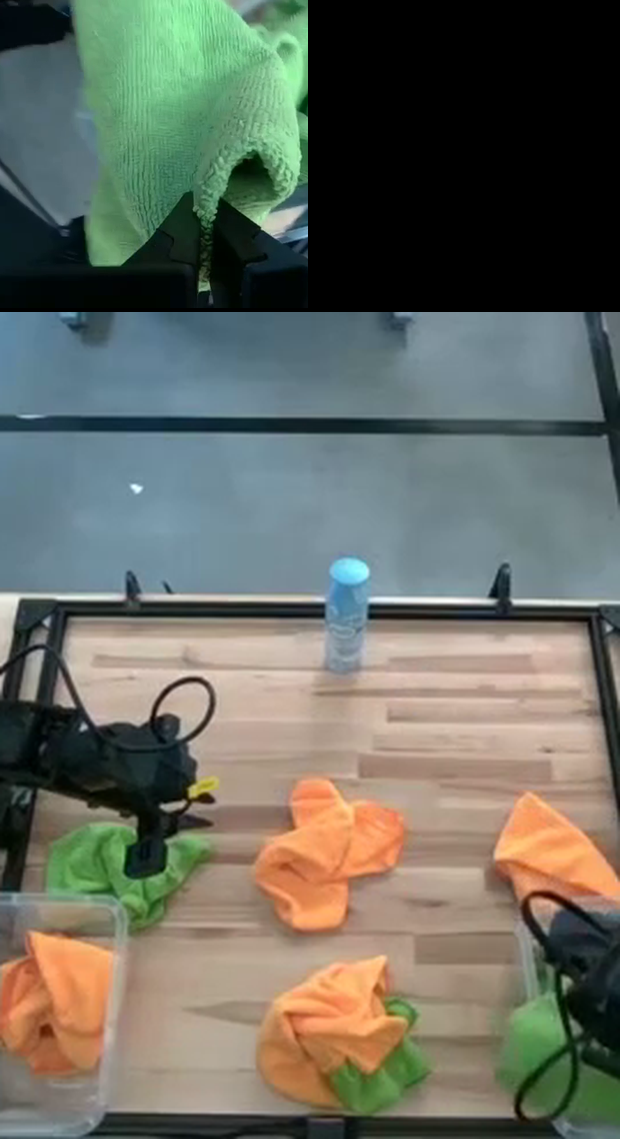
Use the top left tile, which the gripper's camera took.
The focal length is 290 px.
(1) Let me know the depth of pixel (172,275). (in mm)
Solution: around 35 millimeters
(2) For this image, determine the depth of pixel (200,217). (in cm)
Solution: around 8.3 centimeters
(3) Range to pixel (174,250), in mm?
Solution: around 63 millimeters
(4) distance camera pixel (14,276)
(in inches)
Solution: around 1.4 inches
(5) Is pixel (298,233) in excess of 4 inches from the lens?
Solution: yes
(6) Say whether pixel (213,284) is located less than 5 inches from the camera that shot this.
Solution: yes
